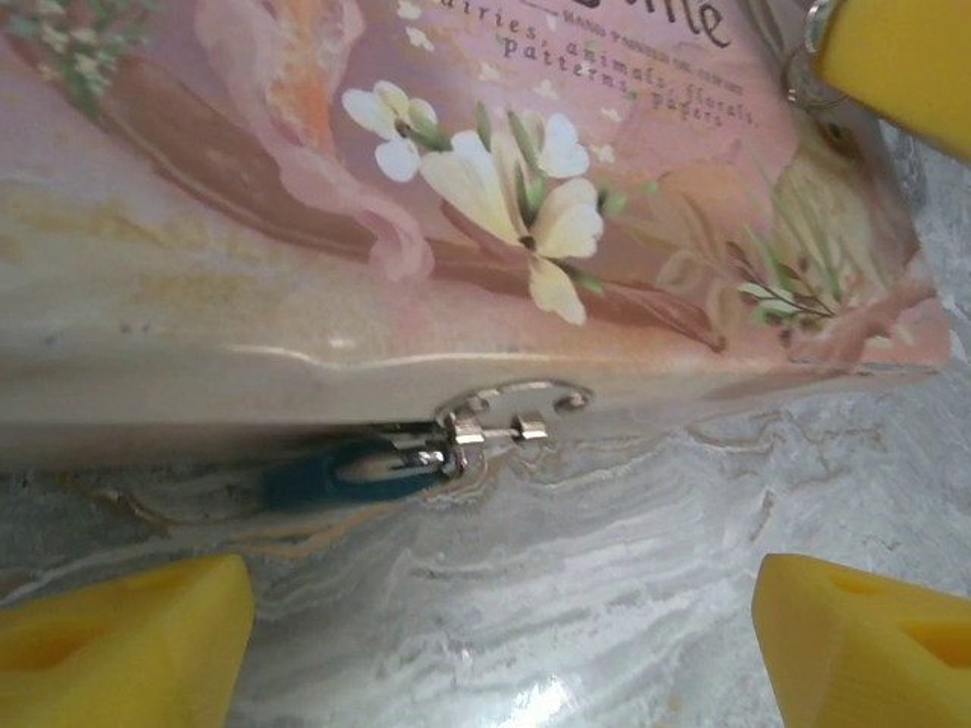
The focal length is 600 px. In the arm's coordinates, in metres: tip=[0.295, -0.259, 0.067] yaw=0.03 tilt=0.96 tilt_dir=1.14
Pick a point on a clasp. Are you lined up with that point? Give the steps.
Clasp: pixel (515, 414)
Where the gripper would land if lowered vertically: (376, 592)
Offset right in the picture ≈ -0.006 m (measured parallel to the ground, though from here the point appears right of the landing spot)
Offset up in the picture ≈ 0.024 m
Picture right, in the arm's axes = (cos(yaw), sin(yaw)) = (cos(0.03), sin(0.03)) = (1.000, 0.030)
Picture up, in the arm's axes = (-sin(yaw), cos(yaw)) = (-0.030, 1.000)
Move = offset right * picture right + offset up * picture up = -0.006 * (1.000, 0.030) + 0.024 * (-0.030, 1.000) = (-0.007, 0.024) m
New position = tip + move = (0.295, -0.259) + (-0.007, 0.024) = (0.288, -0.235) m
Distance to move = sqrt((-0.007)^2 + 0.024^2) = 0.025 m
Lined up (within 0.02 m)? 0.025 >= 0.02, so no
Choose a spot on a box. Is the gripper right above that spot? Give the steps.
Box: pixel (457, 169)
Where the gripper would land if lowered vertically: (376, 592)
Offset right in the picture ≈ -0.027 m (measured parallel to the ground, though from here the point appears right of the landing spot)
Offset up in the picture ≈ 0.046 m
Picture right, in the arm's axes = (cos(yaw), sin(yaw)) = (cos(0.03), sin(0.03)) = (1.000, 0.030)
Picture up, in the arm's axes = (-sin(yaw), cos(yaw)) = (-0.030, 1.000)
Move = offset right * picture right + offset up * picture up = -0.027 * (1.000, 0.030) + 0.046 * (-0.030, 1.000) = (-0.028, 0.045) m
New position = tip + move = (0.295, -0.259) + (-0.028, 0.045) = (0.267, -0.214) m
Distance to move = sqrt((-0.028)^2 + 0.045^2) = 0.053 m
Lined up (within 0.02 m)? 0.053 >= 0.02, so no
